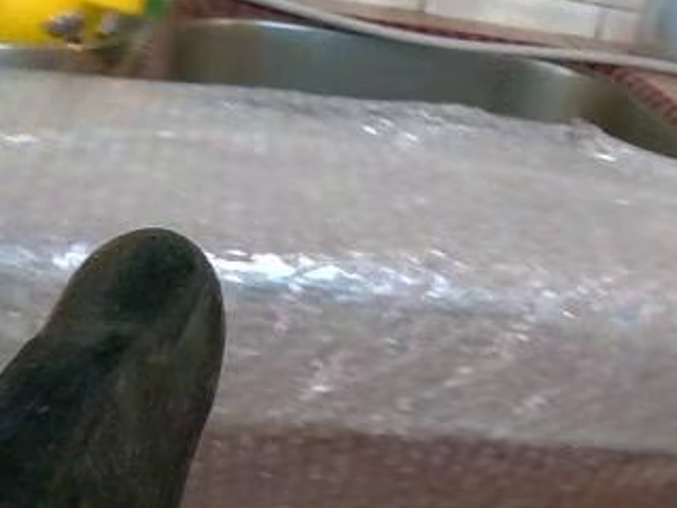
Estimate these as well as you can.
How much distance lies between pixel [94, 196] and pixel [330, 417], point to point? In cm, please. 12.1 cm or so.
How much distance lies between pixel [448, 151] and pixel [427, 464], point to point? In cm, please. 15.1 cm or so.
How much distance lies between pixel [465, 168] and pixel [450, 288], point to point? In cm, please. 9.7 cm or so.
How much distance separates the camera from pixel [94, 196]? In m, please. 0.331 m or so.
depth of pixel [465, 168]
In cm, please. Estimated at 39.9 cm.
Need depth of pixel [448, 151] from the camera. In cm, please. Depth: 41.4 cm.
